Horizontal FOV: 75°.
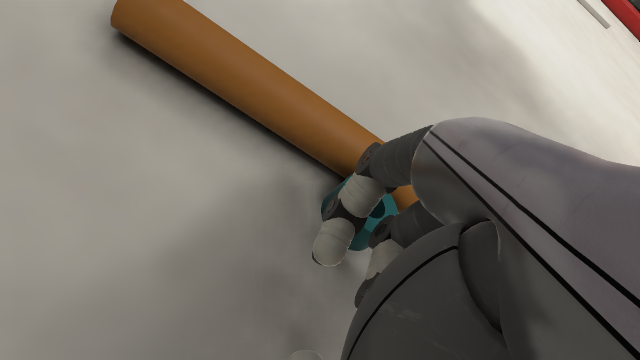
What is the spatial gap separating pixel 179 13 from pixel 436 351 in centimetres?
18.3

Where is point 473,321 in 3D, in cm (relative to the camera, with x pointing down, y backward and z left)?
(2.4, -7.0, -2.6)

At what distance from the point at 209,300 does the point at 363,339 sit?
9.6 centimetres

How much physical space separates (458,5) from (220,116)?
1.536 ft

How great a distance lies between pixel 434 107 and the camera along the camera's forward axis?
1.186 feet

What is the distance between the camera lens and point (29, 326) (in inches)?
5.00

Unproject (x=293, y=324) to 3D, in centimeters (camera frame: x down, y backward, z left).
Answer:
(6.1, -17.7, 1.1)

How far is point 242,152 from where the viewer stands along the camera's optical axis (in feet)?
0.69

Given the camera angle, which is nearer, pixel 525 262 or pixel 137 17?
pixel 525 262

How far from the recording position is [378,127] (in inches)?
11.61

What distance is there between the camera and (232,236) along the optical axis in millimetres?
183

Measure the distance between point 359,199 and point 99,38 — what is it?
14.5 cm

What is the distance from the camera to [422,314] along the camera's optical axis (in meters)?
0.07

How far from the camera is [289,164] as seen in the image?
22.6 centimetres

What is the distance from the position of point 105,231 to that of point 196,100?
0.278 ft

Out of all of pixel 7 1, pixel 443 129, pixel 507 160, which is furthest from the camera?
pixel 7 1

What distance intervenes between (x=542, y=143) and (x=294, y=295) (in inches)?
5.04

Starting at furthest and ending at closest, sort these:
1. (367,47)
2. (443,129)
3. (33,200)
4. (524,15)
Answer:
(524,15) > (367,47) > (33,200) > (443,129)

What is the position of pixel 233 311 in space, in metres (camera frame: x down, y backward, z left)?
(0.052, -0.165, 0.034)

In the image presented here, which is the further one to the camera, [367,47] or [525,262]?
[367,47]

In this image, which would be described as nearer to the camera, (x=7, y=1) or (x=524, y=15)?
(x=7, y=1)

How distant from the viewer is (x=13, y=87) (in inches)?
6.41

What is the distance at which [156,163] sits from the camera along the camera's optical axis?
0.18 metres
